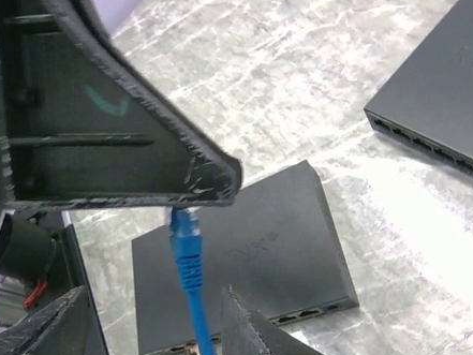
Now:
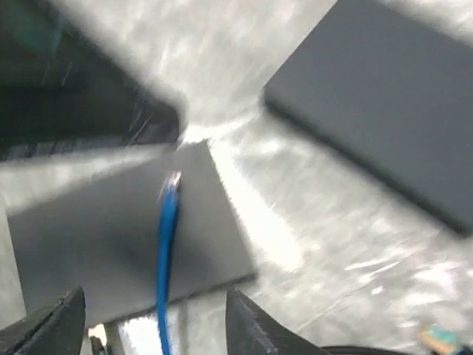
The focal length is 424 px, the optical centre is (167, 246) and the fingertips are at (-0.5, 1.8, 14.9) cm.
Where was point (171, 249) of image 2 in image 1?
[263, 272]
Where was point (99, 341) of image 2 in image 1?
out of view
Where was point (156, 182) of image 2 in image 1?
[254, 206]
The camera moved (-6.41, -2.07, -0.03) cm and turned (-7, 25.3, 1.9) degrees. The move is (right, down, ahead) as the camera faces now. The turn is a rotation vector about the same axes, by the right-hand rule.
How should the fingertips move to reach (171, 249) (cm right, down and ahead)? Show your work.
In image 1: (263, 272)
Lens distortion: small
With the camera's turn undone = (263, 272) rotated by (7, -25.3, -1.9) degrees = (72, 219)
Disparity in x = 72 - 171 = -99 px
Pixels from centre = 72 - 167 = -95 px
Depth = (focal length * move right - pixels from centre * move ahead) / disparity = (424 * (-6.41) - (-95) * (-0.03)) / (-99) = (-2717.84 - 2.85) / (-99) = -2720.69 / (-99) = 27.5 cm
Right of the camera = (x - centre x) * depth / focal length = (171 - 167) * 27.5 / 424 = 0.3 cm
Down from the camera = (y - centre y) * depth / focal length = (249 - 246) * 27.5 / 424 = 0.2 cm
Offset = (right, down, depth) - fingertips = (0.3, 0.2, 27.5) - (-0.5, 1.8, 14.9) = (0.8, -1.6, 12.6) cm
Would closing now pinch that exact spot? no
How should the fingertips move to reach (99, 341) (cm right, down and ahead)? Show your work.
In image 1: out of view, so can't triangulate
Estimated depth ≈ 28.5 cm
Right of the camera = (x - centre x) * depth / focal length = (99 - 167) * 28.5 / 424 = -4.6 cm
Down from the camera = (y - centre y) * depth / focal length = (341 - 246) * 28.5 / 424 = 6.4 cm
Offset = (right, down, depth) - fingertips = (-4.6, 6.4, 28.5) - (-0.5, 1.8, 14.9) = (-4.1, 4.6, 13.6) cm
Would closing now pinch that exact spot? no
